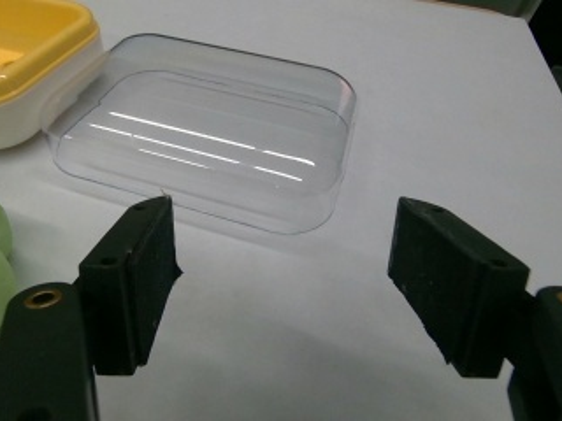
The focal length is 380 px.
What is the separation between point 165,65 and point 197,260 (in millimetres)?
140

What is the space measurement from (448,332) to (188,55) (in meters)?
0.217

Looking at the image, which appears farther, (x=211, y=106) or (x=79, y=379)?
(x=211, y=106)

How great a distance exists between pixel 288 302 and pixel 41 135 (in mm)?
140

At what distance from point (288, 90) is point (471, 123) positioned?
10.4cm

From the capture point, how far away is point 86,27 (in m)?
0.178

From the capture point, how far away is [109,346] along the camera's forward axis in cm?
6.7

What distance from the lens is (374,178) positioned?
182 mm

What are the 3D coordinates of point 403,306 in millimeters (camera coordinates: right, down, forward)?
(43, 34, 138)

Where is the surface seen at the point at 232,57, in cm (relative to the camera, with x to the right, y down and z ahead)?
(-3.1, -9.6, 23.7)

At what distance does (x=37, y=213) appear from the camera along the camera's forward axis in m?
0.143

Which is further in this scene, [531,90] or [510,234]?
[531,90]

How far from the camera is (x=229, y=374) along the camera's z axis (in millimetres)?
114

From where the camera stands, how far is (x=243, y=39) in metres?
0.260

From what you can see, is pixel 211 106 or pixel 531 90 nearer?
pixel 211 106

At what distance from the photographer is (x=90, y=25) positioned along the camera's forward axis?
0.591 ft

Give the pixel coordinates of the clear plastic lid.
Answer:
(213,132)

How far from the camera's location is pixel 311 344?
124 mm
